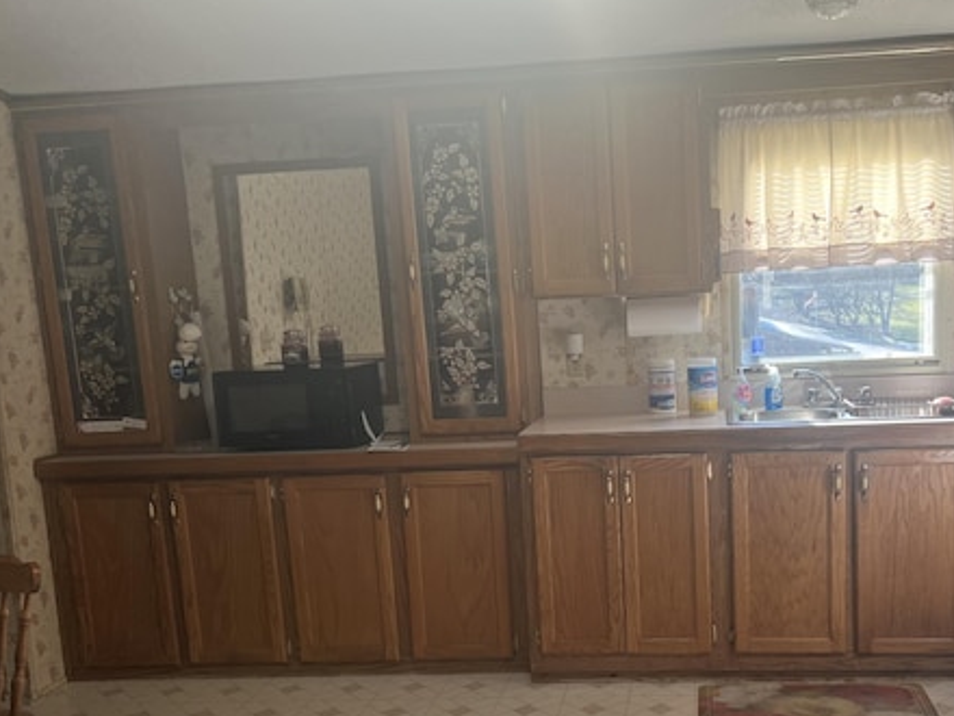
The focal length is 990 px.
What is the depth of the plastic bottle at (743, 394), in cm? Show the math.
Edges: (741, 367), (741, 420)
Physical span ≈ 20.6 cm
Apparent span = 420 - 367 = 53 px
Distance from the camera = focal length * physical span / apparent span = 990 * 20.6 / 53 = 384.8 cm
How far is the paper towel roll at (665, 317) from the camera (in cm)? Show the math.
Edges: (625, 318), (705, 314)
Physical span ≈ 30.8 cm
Apparent span = sqrt((705 - 625)^2 + (318 - 314)^2) = 80 px
Distance from the camera = focal length * physical span / apparent span = 990 * 30.8 / 80 = 381.1 cm
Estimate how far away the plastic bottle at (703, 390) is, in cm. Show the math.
Edges: (702, 357), (702, 416)
Physical span ≈ 22.6 cm
Apparent span = 416 - 357 = 59 px
Distance from the camera = focal length * physical span / apparent span = 990 * 22.6 / 59 = 379.2 cm
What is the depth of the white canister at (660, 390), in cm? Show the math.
Edges: (662, 360), (662, 413)
Physical span ≈ 20.9 cm
Apparent span = 413 - 360 = 53 px
Distance from the camera = focal length * physical span / apparent span = 990 * 20.9 / 53 = 390.4 cm
